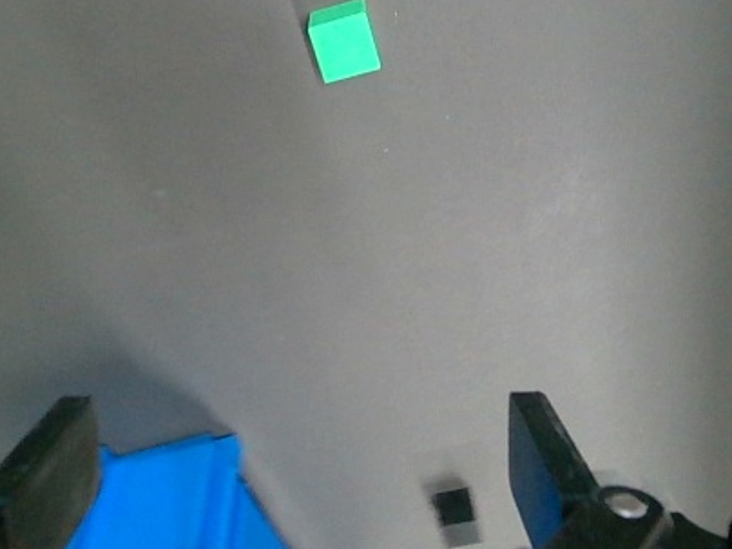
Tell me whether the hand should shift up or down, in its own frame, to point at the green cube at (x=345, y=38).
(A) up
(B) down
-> (A)
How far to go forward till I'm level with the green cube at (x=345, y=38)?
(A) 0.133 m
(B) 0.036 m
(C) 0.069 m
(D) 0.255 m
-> (D)
